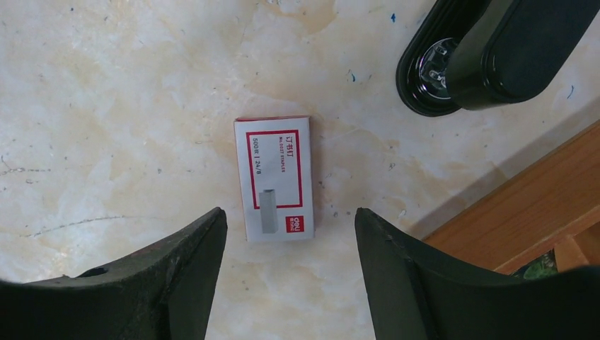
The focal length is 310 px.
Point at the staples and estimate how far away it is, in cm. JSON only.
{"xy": [273, 178], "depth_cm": 16.4}
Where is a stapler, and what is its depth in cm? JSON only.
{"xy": [495, 50], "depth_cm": 10.0}
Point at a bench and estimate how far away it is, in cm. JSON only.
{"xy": [106, 85], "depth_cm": 16.2}
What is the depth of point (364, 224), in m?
0.132
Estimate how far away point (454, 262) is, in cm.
8.3
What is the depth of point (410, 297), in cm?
8.0
